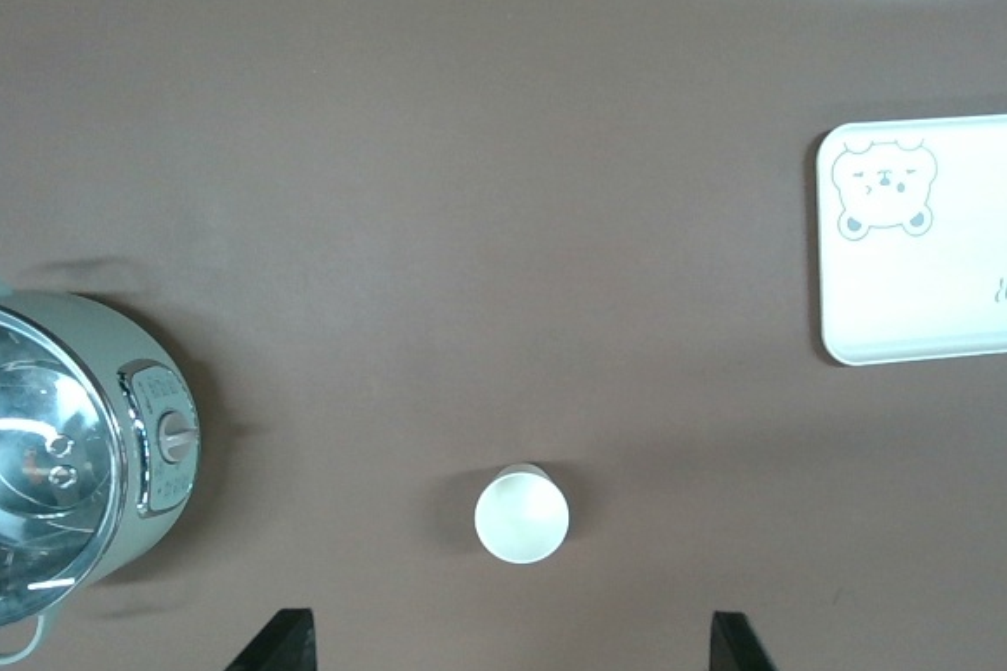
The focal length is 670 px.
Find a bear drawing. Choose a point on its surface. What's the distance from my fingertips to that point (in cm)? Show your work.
Where the fingertips would meet: at (512, 648), depth ≈ 16.4 cm
Bear drawing: at (883, 182), depth ≈ 62.2 cm
Forward = object depth - fingertip depth = 62.2 - 16.4 = 45.8 cm
Right of the fingertips ≈ 31.6 cm
Down from the fingertips ≈ -25.9 cm
Total distance = sqrt(forward^2 + right^2 + down^2) = sqrt(45.8^2 + 31.6^2 + (-25.9)^2) = 61.4 cm
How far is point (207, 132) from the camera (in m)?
0.578
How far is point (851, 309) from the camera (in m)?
0.632
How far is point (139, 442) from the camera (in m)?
0.492
